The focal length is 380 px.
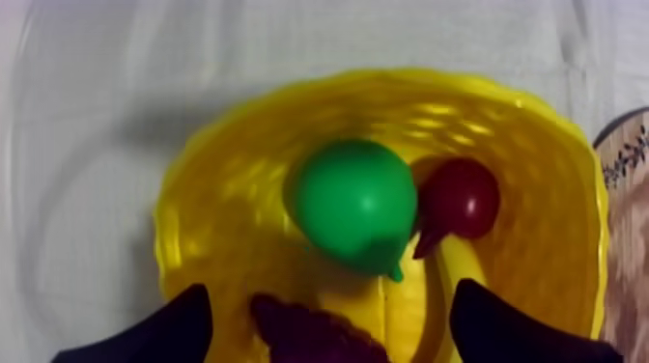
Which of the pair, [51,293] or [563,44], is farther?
[51,293]

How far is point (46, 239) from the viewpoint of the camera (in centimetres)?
29.6

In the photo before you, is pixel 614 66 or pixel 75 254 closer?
pixel 614 66

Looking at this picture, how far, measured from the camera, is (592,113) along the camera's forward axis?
0.226m

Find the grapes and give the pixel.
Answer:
(309,332)

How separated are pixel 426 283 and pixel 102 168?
0.275 metres

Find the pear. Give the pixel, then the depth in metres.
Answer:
(357, 203), 0.190 metres

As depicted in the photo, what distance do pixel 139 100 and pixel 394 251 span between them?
229 millimetres

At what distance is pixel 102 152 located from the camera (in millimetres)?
281

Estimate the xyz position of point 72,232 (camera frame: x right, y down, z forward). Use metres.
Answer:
(-0.235, 0.044, 0.290)

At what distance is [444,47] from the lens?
24.0 cm

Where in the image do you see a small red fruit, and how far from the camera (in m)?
[461,198], 0.206 m

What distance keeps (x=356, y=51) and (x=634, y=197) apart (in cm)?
25.1

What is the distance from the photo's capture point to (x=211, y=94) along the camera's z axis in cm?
26.5

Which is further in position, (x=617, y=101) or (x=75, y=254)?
(x=75, y=254)

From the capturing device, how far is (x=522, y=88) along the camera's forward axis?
0.763ft

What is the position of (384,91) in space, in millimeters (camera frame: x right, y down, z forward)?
(26, -40, 156)

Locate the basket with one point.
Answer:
(386, 81)

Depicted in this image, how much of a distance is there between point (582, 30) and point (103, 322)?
0.487 meters

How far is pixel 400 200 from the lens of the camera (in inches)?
7.76

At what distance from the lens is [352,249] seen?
0.645 ft
